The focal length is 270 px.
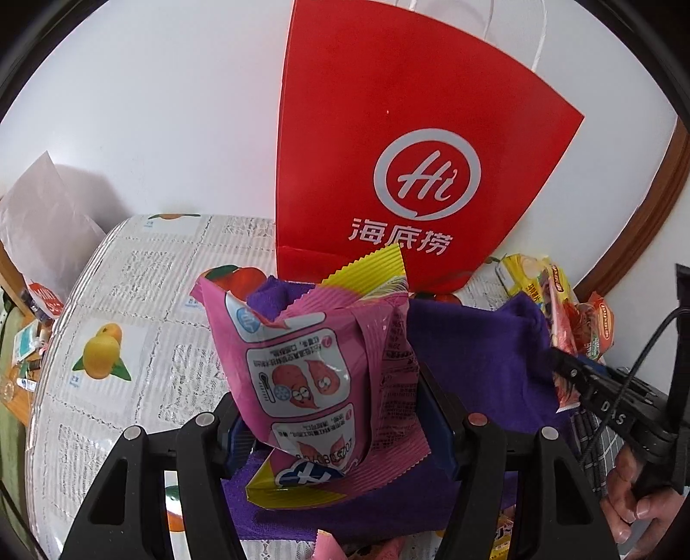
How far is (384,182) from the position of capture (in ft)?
0.596

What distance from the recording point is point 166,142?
237 millimetres

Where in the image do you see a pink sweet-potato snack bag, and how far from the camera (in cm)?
(318, 371), 7.1 cm

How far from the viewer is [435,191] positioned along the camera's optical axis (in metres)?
0.185

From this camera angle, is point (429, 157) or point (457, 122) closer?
point (457, 122)

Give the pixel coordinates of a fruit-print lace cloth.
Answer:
[130,328]

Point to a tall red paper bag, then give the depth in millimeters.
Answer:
[401, 142], 152 millimeters

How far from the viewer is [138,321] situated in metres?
0.217

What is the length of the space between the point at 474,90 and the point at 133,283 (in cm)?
37.1

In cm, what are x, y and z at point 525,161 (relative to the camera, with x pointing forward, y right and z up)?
(15.1, 14.7, 11.0)

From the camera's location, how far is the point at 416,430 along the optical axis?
0.106m

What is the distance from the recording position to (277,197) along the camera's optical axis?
0.652 feet

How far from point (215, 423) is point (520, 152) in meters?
0.245

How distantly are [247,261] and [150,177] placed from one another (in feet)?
0.669

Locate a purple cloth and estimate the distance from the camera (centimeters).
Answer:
[474,349], 26.7 centimeters

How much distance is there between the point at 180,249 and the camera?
28.5cm

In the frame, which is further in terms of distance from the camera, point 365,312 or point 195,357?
point 195,357

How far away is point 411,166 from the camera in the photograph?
16.8 centimetres

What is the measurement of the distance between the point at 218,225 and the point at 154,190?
4.90 inches

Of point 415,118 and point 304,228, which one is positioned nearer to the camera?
point 415,118

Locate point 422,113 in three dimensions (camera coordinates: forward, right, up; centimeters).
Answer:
(13.2, 5.2, 11.8)
